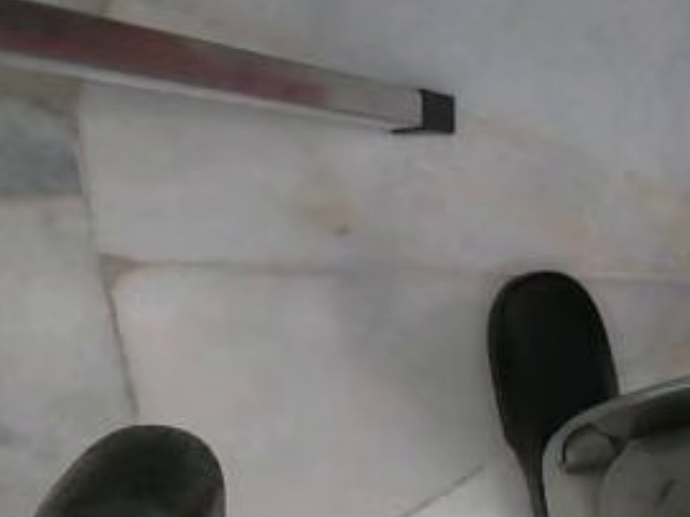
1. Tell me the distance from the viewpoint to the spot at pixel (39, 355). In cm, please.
around 63.3cm
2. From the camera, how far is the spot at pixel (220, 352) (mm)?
around 629mm
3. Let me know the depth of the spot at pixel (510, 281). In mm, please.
around 623mm
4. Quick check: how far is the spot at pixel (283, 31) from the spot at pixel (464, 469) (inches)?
around 11.2in
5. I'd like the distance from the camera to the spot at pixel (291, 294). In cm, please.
around 62.8cm
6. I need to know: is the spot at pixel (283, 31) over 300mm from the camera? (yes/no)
yes
